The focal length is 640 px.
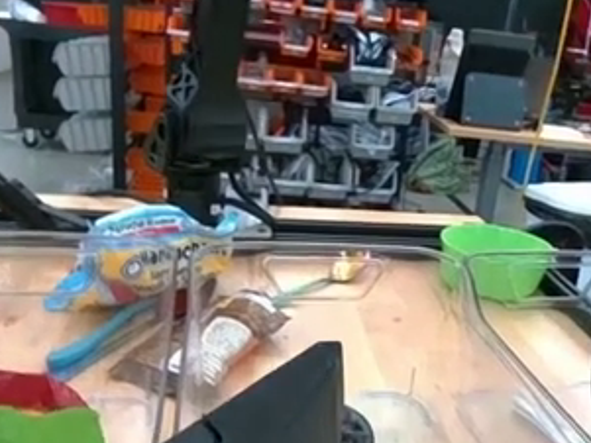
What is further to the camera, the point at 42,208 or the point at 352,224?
the point at 352,224

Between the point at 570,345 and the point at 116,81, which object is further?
the point at 116,81

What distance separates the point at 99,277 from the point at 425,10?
1.962 metres

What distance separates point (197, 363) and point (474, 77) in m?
2.000

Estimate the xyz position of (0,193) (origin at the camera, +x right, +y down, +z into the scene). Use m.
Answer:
(-0.270, -0.025, 0.650)

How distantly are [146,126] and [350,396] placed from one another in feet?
7.948

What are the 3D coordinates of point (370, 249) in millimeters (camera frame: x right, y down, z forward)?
(83, 31, 690)

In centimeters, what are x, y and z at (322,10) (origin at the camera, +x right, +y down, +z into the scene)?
(10.1, -70.0, 216.3)

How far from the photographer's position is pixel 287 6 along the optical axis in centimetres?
216.7

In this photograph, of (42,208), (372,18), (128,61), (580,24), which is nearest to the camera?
(42,208)

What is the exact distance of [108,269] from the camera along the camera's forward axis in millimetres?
506

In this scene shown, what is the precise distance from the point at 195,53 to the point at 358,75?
1.644 m

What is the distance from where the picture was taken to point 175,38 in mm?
2460

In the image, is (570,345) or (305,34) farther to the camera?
(305,34)

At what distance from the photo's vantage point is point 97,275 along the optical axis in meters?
0.516

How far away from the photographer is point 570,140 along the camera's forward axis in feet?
7.298

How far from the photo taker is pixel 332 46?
2220 mm

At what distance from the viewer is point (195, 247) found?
0.541 metres

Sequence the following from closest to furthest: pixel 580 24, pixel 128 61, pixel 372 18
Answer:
1. pixel 372 18
2. pixel 128 61
3. pixel 580 24

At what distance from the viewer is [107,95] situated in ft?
8.819

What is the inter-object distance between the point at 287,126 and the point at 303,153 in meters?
0.110

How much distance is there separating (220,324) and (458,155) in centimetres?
390.5

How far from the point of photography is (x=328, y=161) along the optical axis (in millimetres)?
2384
